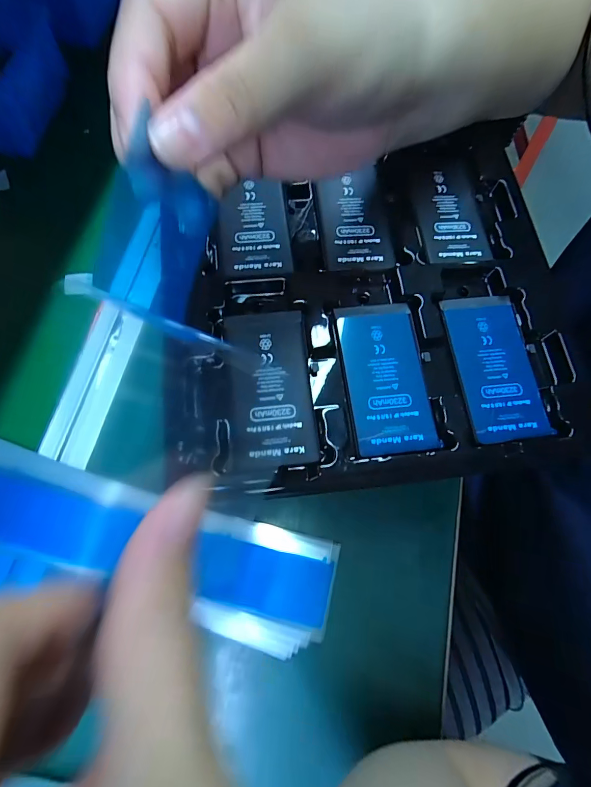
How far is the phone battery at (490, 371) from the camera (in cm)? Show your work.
Opposite edges: (477, 297), (516, 440)
True span ~ 8.3 cm
Apparent span = sqrt((516 - 477)**2 + (440 - 297)**2) = 148 px
Focal length ~ 370 px
Depth = focal length * true span / apparent span = 370 * 8.3 / 148 = 20.8 cm
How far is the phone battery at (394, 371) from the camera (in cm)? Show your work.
Opposite edges: (372, 306), (400, 455)
True span ~ 8.3 cm
Apparent span = sqrt((400 - 372)**2 + (455 - 306)**2) = 152 px
Depth = focal length * true span / apparent span = 370 * 8.3 / 152 = 20.2 cm
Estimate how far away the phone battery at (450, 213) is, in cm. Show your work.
Opposite edges: (432, 160), (461, 265)
True span ~ 6.9 cm
Apparent span = sqrt((461 - 432)**2 + (265 - 160)**2) = 109 px
Depth = focal length * true span / apparent span = 370 * 6.9 / 109 = 23.4 cm
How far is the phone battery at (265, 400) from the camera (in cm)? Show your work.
Opposite edges: (264, 313), (277, 469)
True span ~ 8.3 cm
Apparent span = sqrt((277 - 264)**2 + (469 - 313)**2) = 157 px
Depth = focal length * true span / apparent span = 370 * 8.3 / 157 = 19.6 cm
